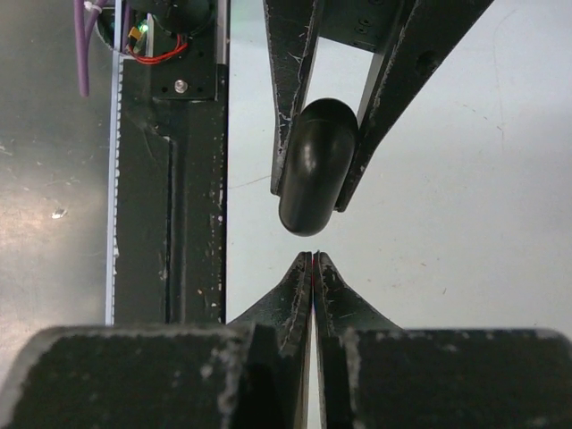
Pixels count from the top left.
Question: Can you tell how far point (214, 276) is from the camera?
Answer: About 43.3 cm.

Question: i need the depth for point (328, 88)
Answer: About 43.3 cm.

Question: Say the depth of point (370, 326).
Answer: About 8.0 cm.

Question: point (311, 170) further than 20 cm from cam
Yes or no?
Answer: No.

